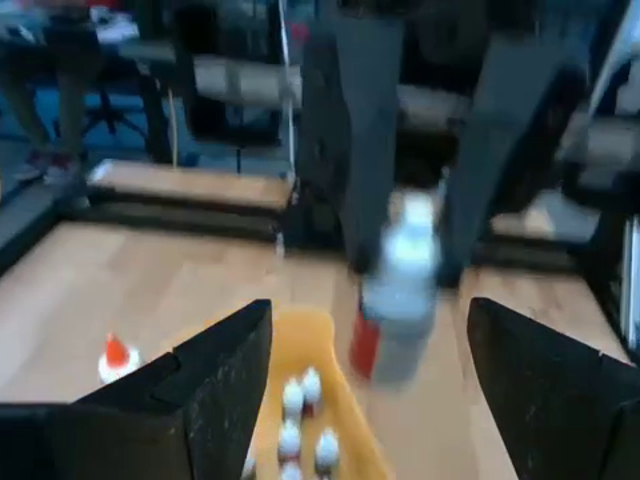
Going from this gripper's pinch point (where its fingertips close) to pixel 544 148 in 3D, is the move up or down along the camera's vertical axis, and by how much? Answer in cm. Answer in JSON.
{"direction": "up", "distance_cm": 4.9}

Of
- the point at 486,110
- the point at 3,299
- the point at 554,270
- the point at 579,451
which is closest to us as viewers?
the point at 579,451

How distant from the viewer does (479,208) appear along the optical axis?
96 millimetres

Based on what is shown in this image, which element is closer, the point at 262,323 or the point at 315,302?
the point at 262,323

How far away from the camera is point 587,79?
0.120 m

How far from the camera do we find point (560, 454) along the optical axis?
69mm

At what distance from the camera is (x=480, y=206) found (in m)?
0.097

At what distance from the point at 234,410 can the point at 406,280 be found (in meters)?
0.041

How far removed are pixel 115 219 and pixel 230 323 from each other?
576mm

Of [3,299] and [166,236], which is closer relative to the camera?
[3,299]

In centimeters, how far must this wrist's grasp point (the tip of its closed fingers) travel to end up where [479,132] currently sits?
5.6

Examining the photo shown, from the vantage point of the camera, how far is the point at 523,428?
8.1 centimetres

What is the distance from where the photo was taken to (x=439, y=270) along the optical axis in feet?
0.292

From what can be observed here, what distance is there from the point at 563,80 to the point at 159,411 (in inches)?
5.09

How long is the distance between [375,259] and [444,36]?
9.2cm

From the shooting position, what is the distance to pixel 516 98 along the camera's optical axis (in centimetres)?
11.8

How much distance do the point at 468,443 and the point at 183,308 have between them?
0.320 m

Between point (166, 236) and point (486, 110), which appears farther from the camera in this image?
point (166, 236)

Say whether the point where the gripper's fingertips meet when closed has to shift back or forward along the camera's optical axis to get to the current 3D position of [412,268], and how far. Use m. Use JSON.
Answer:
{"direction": "back", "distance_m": 0.021}

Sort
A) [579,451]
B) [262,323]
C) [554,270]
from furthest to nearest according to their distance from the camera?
[554,270] > [262,323] > [579,451]

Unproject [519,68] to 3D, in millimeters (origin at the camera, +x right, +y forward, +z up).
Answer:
(56, 119, 48)

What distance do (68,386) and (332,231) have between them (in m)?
0.334

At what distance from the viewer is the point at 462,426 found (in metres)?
0.380

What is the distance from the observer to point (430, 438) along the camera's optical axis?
369 millimetres

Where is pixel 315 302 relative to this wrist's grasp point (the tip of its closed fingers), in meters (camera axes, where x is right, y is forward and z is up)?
(-0.019, 0.392, -0.052)

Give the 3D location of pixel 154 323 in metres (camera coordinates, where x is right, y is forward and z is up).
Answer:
(-0.176, 0.464, -0.089)

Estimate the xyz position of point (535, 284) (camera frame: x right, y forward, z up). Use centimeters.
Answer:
(27.7, 54.3, -5.8)
